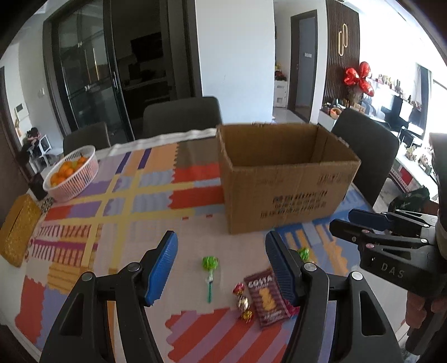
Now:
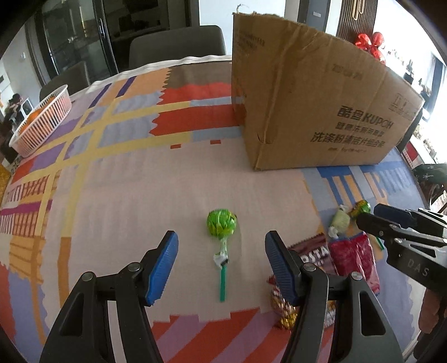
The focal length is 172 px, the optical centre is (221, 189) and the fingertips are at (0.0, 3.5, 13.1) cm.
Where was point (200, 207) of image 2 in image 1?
[198, 255]
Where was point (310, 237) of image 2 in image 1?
[261, 271]
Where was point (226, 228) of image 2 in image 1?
[212, 265]
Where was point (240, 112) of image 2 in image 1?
[223, 197]
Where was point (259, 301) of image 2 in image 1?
[230, 304]
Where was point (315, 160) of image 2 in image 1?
[271, 224]
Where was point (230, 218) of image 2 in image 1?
[214, 260]
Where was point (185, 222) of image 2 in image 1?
[190, 263]
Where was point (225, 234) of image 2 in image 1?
[211, 268]
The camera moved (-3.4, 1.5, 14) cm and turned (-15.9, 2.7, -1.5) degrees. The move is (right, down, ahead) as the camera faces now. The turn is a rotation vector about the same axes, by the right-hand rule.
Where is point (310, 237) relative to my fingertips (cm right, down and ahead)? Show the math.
Same point in image 1: (261, 271)
Lens distortion: too large to triangulate
Depth ≈ 14.7 cm
Right of the camera ≈ 8.7 cm
Down from the camera ≈ 4.7 cm
From the fingertips = (right, down, depth) − fingertips = (8.7, 4.7, 14.7) − (0.0, 3.5, 13.1) = (8.7, 1.2, 1.6) cm
If I closed now, would that point be between the fingertips? no
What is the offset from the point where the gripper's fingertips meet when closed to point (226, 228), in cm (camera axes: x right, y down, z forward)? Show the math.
Same point in image 1: (212, 265)
Lens distortion: too large to triangulate
Depth ≈ 13.4 cm
Right of the camera = (x − centre x) × depth ÷ focal length = (226 − 221) × 13.4 ÷ 172 = 0.4 cm
Down from the camera = (y − centre y) × depth ÷ focal length = (228 − 189) × 13.4 ÷ 172 = 3.0 cm
From the fingertips = (right, down, depth) − fingertips = (0.4, 3.0, 13.4) − (0.0, 3.5, 13.1) = (0.4, -0.5, 0.3) cm
If I closed now, would that point be between the fingertips? yes
